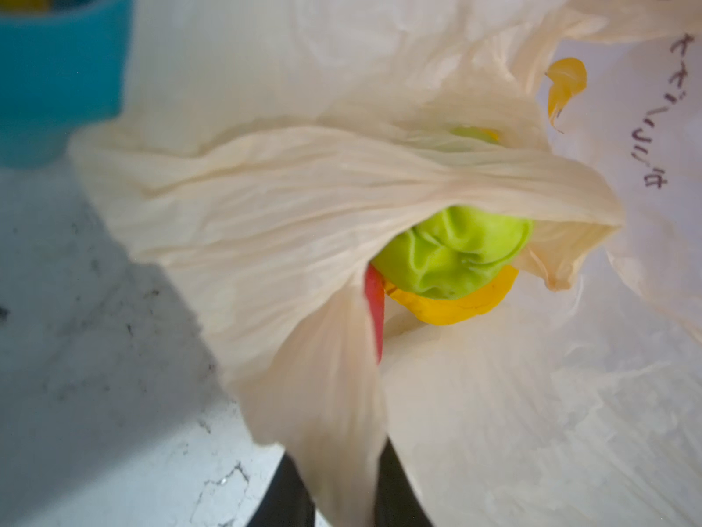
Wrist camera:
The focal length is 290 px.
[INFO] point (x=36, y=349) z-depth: 10.5 cm
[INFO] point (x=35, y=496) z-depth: 9.9 cm
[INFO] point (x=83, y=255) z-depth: 11.7 cm
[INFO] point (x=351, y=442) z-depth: 7.7 cm
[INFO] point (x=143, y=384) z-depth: 12.2 cm
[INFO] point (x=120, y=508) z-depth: 11.1 cm
